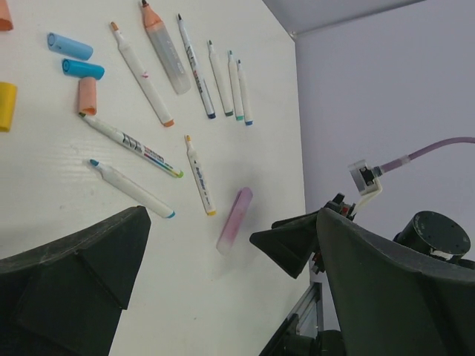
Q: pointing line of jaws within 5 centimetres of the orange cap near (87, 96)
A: no
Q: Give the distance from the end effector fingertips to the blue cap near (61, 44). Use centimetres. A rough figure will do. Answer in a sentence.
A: The Euclidean distance from the gripper fingertips to the blue cap near (61, 44) is 19 centimetres.
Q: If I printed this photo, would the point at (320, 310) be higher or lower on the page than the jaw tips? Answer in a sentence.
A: The point at (320, 310) is lower in the photo.
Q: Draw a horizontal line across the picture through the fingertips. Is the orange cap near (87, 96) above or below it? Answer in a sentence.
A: The orange cap near (87, 96) appears above the fingertips in the picture.
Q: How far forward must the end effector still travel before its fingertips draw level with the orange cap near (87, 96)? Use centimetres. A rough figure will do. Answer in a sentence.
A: Measured along the approach axis, the fingertips are short of the orange cap near (87, 96) by 12 centimetres.
